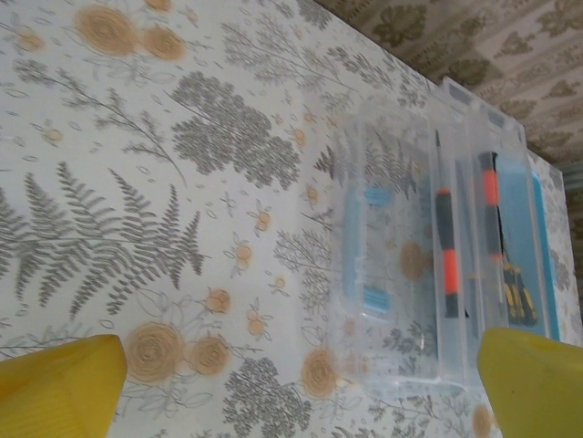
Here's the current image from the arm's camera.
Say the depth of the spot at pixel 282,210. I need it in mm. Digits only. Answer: 324
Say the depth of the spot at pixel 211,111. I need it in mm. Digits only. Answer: 302
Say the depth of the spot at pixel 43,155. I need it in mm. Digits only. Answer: 228
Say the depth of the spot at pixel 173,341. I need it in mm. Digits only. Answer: 251
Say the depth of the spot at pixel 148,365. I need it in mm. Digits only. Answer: 239
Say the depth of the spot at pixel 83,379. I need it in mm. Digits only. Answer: 78
